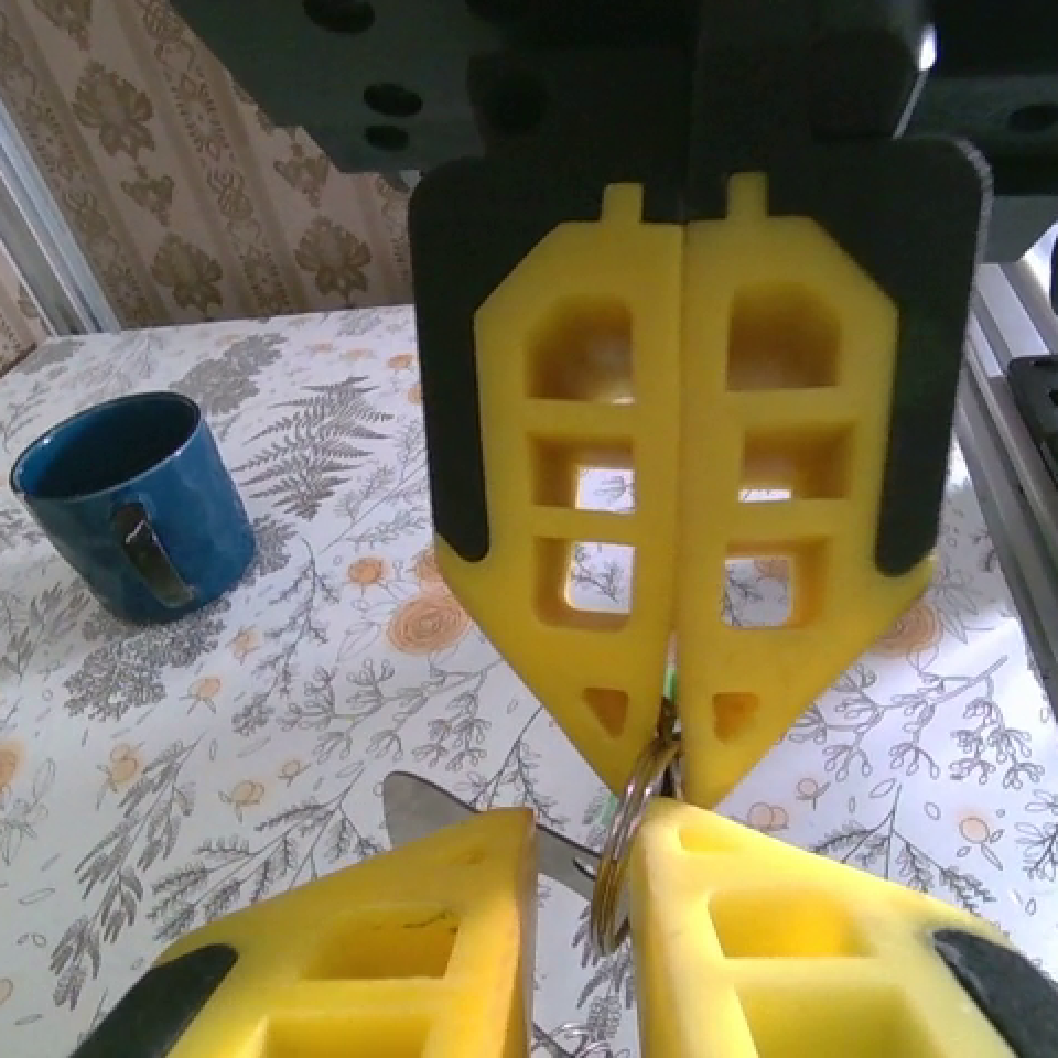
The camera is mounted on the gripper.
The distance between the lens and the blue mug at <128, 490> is 37.2 cm.
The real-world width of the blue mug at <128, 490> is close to 8.2 cm.
